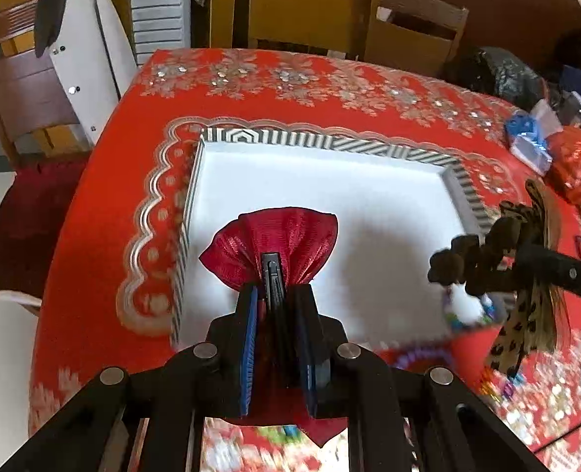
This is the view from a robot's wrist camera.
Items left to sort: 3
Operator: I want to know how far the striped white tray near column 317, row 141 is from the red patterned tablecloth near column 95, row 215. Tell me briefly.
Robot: My estimate is 0.252 m.
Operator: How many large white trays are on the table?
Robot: There is one large white tray on the table.
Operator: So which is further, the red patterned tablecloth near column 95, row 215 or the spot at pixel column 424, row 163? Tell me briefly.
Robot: My answer is the spot at pixel column 424, row 163.
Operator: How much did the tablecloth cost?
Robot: Can't tell from the photo
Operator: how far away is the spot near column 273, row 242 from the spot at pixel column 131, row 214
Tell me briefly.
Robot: My estimate is 0.211 m.
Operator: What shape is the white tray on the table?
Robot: Roughly rectangular
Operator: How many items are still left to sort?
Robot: There are 3 items left to sort.
